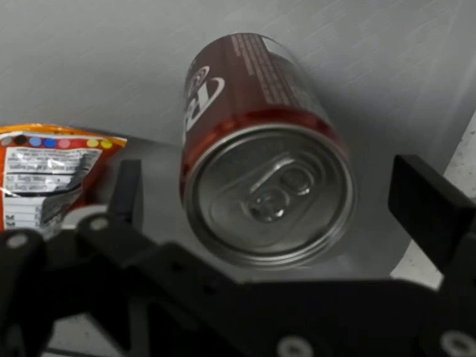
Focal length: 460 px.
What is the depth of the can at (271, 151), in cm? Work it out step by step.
Actual span ≈ 5.0 cm
Edge pixels: (182, 151), (346, 151)
Apparent span = 346 − 182 = 164 px
Depth = focal length × actual span / apparent span = 460 × 5.0 / 164 = 14.0 cm
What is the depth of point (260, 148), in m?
0.138
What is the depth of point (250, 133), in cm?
13.6
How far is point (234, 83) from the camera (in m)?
0.164
